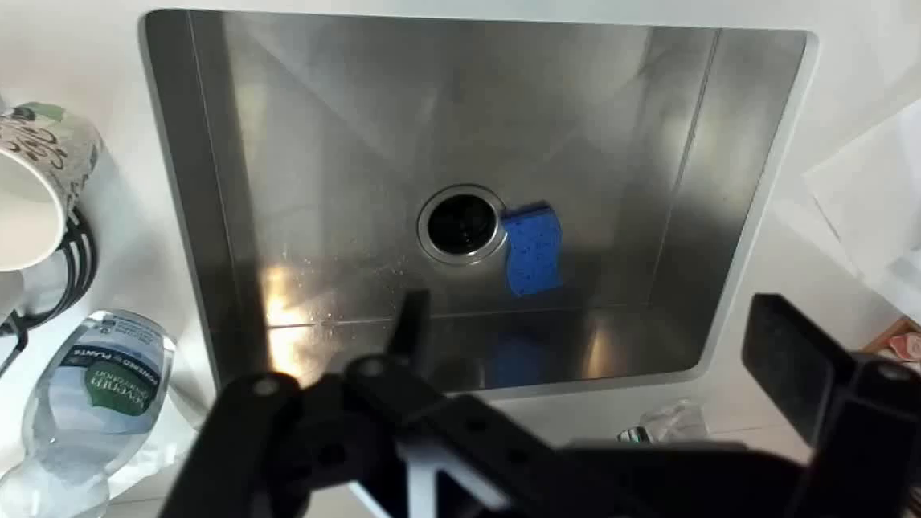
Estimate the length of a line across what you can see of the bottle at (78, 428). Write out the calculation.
True size ≈ 8.2 cm
Edge pixels: (28, 400), (130, 457)
Size in pixels = √((130 - 28)² + (457 - 400)²) = 117 px
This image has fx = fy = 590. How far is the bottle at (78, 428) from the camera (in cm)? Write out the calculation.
Distance = focal length · true size / size in pixels = 590 · 8.2 / 117 = 41.4 cm
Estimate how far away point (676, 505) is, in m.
0.084
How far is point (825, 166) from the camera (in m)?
0.690
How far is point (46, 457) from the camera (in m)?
0.398
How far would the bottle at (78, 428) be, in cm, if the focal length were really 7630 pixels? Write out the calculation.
Distance = focal length · true size / size in pixels = 7630 · 8.2 / 117 = 534.8 cm
